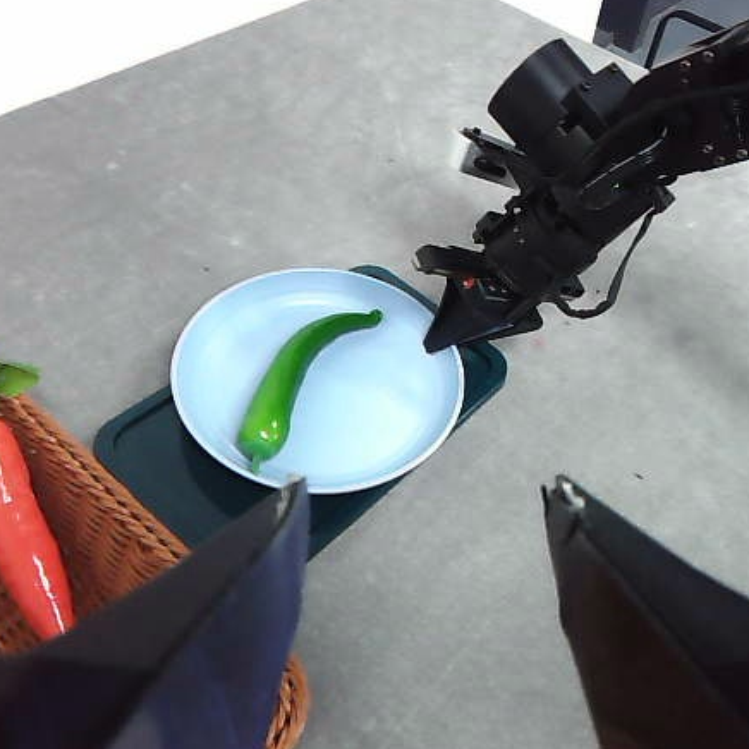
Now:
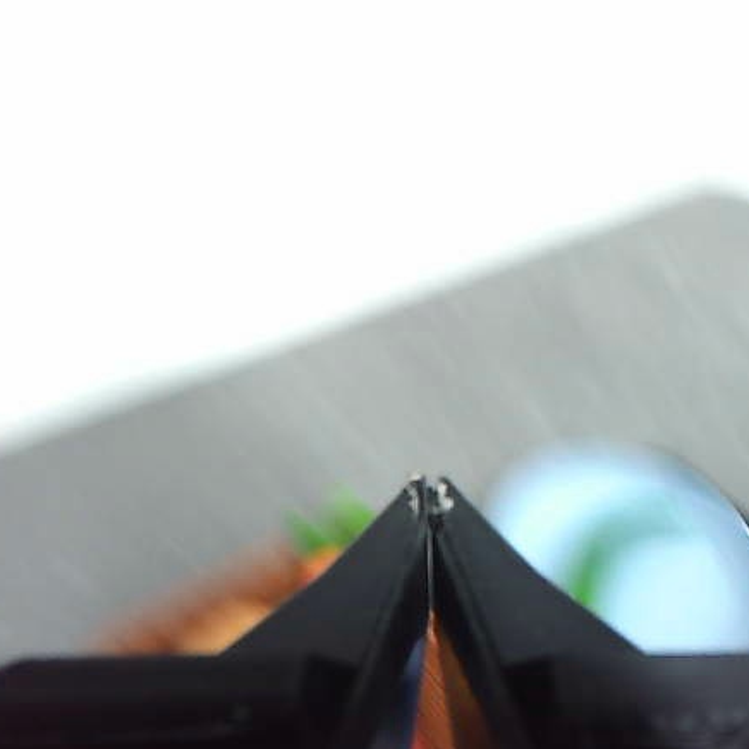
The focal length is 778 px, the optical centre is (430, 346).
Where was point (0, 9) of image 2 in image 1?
out of view
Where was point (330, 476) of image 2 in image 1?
[2, 337]
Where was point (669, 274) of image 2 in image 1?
[390, 88]
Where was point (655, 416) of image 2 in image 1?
[375, 239]
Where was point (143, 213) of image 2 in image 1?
out of view
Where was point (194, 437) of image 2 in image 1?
out of view
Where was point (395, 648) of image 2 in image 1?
on the gripper
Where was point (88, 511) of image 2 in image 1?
out of view
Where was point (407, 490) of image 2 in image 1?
on the gripper
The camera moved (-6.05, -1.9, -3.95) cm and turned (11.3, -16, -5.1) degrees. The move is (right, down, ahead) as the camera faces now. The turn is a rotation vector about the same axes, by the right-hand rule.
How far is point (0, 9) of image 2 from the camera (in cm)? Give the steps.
Match in image 1: out of view, so can't triangulate
Depth by eye: about 55.3 cm
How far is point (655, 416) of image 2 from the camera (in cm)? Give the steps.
Match in image 1: (375, 239)
Lens distortion: small
Without the rotation = (375, 239) rotated by (-11.3, 16, 5.1) degrees = (598, 399)
Shift in x = 598 - 655 = -57 px
Pixels from centre = 598 - 430 = 168 px
Depth = (focal length * move right - pixels from centre * move ahead) / shift = (778 * (-6.05) - 168 * (-3.95)) / (-57) = (-4706.9 - (-663.6)) / (-57) = -4043.3 / (-57) = 70.9 cm
